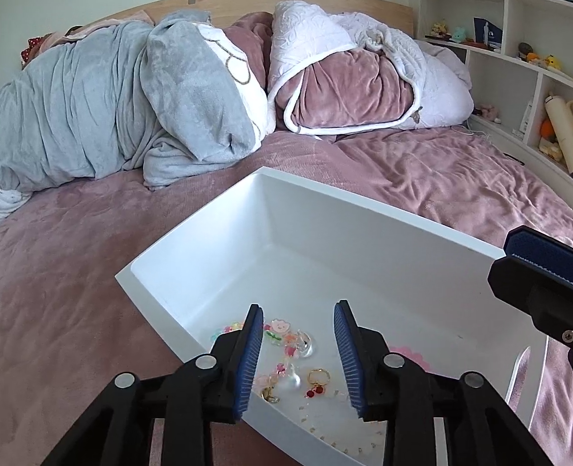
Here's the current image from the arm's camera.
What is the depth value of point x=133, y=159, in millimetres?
Approximately 577 mm.
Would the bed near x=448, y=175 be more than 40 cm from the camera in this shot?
Yep.
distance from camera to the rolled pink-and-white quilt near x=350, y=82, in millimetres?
Approximately 622 mm.
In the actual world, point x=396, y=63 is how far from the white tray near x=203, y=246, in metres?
Approximately 0.805 m.
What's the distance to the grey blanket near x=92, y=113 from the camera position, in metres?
Approximately 0.487 m.
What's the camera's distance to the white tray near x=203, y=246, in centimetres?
Approximately 25.3 cm.
